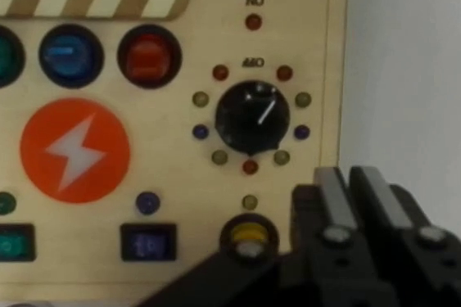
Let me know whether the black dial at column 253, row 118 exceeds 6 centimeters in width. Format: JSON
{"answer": false}
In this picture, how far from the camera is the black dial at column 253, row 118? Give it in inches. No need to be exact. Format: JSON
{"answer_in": 8}
